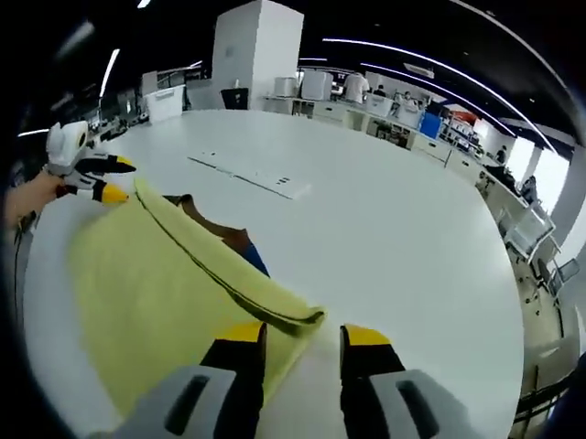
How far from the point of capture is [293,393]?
0.10m

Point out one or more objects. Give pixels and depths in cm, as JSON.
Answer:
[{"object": "garment", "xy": [155, 265], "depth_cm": 15.3}, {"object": "strip", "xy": [270, 189], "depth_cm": 27.7}]

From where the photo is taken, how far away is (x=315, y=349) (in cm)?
12.6

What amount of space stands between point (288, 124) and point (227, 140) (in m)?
0.28

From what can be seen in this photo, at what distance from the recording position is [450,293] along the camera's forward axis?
170 mm

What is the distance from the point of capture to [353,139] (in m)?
0.57

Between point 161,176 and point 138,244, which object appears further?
point 161,176

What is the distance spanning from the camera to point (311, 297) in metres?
0.16

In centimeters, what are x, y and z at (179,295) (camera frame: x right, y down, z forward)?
(-10.4, 5.2, 13.6)

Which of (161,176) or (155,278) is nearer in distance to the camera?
(155,278)

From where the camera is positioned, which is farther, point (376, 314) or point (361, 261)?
point (361, 261)

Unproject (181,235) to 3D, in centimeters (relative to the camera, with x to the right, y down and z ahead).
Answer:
(-13.0, 0.0, 18.3)

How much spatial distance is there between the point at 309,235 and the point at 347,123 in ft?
7.27

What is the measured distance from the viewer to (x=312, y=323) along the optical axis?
13.2 cm

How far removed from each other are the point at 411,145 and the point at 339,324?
6.700 ft

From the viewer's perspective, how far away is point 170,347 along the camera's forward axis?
0.10 m

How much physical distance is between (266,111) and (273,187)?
110.59 inches

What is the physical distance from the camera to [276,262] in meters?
0.18
